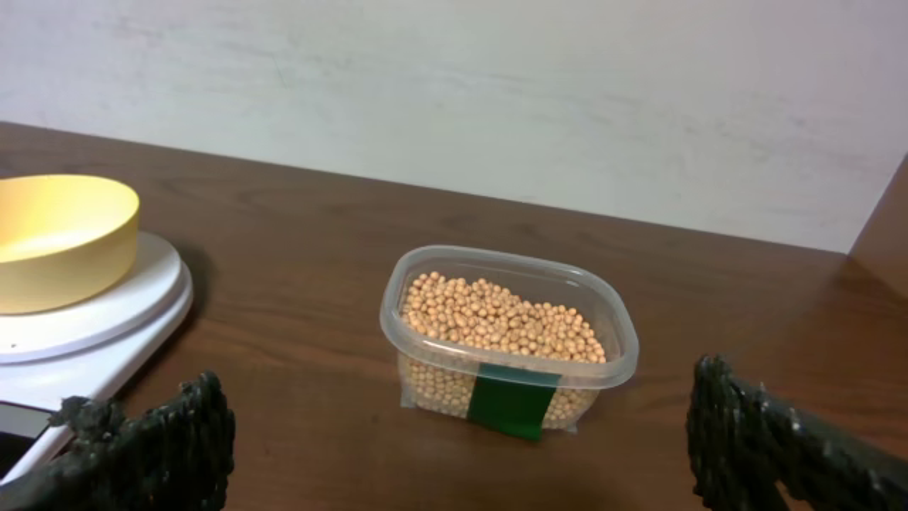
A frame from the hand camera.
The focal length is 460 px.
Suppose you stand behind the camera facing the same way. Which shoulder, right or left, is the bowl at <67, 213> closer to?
left

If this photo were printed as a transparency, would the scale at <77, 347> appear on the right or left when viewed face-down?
right

